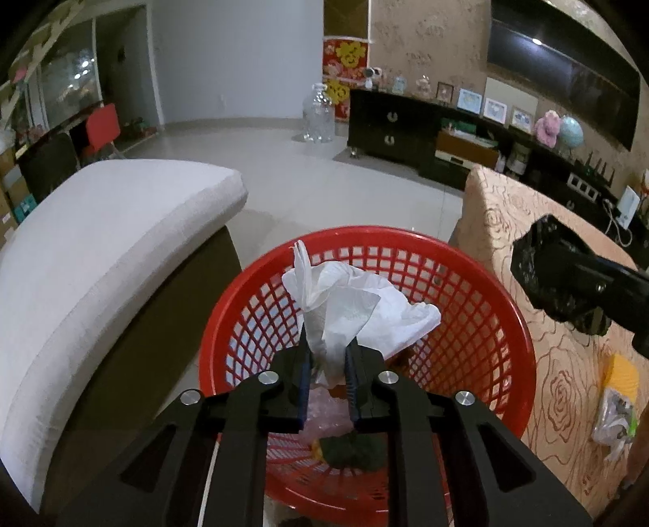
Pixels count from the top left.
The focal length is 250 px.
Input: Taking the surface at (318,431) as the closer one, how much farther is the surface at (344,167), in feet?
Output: 3.6 ft
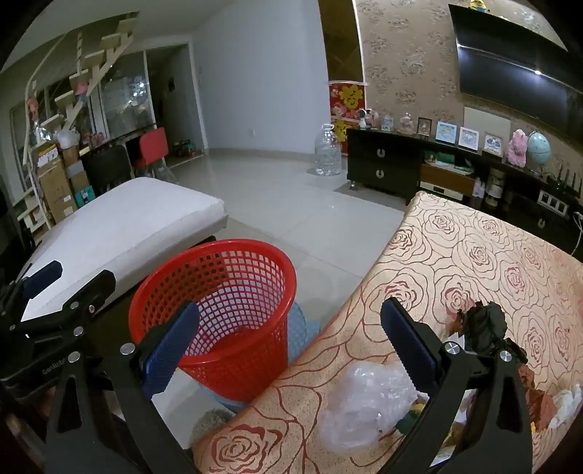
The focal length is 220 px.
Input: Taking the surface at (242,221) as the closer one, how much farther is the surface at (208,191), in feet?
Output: 1.7 ft
